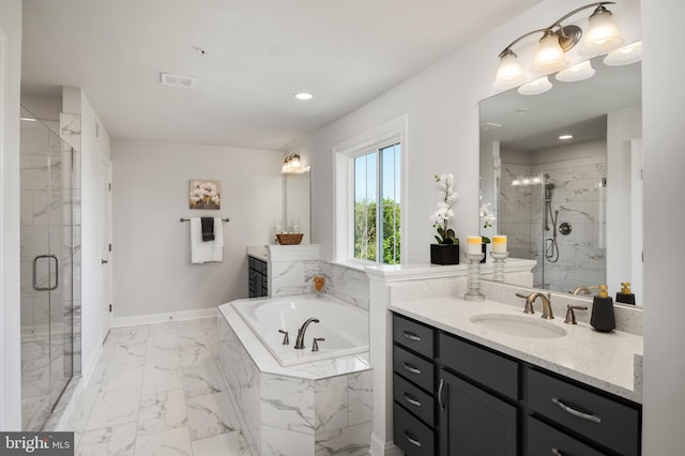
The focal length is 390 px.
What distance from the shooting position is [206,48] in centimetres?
238

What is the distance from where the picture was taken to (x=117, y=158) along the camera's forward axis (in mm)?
4793

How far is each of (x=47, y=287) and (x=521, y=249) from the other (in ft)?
9.25

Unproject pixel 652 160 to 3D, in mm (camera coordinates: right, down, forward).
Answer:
(730, -160, 911)

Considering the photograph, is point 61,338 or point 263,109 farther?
point 263,109

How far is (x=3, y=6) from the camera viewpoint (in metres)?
1.53

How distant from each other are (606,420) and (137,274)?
16.7 feet

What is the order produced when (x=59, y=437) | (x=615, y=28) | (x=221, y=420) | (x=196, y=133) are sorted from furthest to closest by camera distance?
(x=196, y=133) → (x=221, y=420) → (x=59, y=437) → (x=615, y=28)

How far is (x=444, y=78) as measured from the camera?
2541 millimetres

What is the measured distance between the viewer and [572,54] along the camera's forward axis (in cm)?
180

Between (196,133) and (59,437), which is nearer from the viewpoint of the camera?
(59,437)

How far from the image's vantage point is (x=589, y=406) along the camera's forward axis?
1.15 m

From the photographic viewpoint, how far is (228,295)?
5.38m

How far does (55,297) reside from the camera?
8.27 ft

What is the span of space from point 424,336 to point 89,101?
3398mm

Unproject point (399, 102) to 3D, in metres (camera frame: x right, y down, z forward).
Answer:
(0.45, -0.98, 3.01)

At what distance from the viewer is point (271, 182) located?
5.62 meters

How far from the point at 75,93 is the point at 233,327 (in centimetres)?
223

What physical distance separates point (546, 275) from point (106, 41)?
9.22 ft

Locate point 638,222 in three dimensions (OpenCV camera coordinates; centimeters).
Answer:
(123, -2, 161)

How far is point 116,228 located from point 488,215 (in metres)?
4.46

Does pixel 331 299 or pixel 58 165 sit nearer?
pixel 58 165

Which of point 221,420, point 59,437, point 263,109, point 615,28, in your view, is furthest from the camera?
point 263,109
